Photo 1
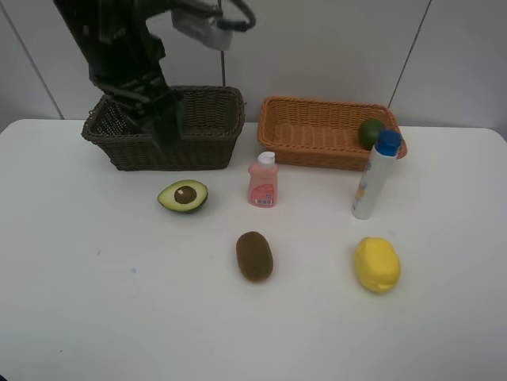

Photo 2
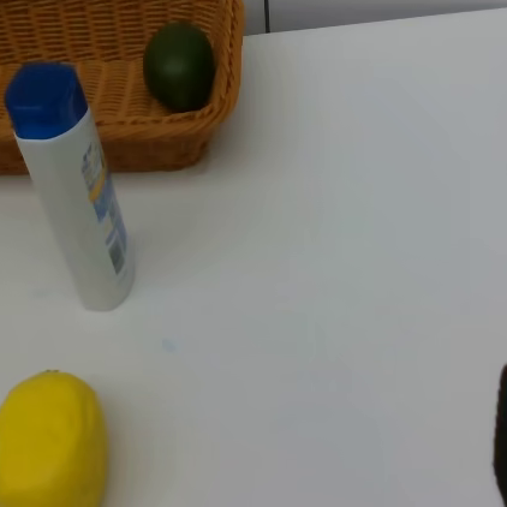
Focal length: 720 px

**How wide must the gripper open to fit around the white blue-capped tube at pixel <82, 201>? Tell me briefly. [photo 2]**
The white blue-capped tube at pixel <82, 201>: about 0.041 metres.

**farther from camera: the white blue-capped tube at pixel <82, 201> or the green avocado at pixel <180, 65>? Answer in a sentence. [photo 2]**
The farther one is the green avocado.

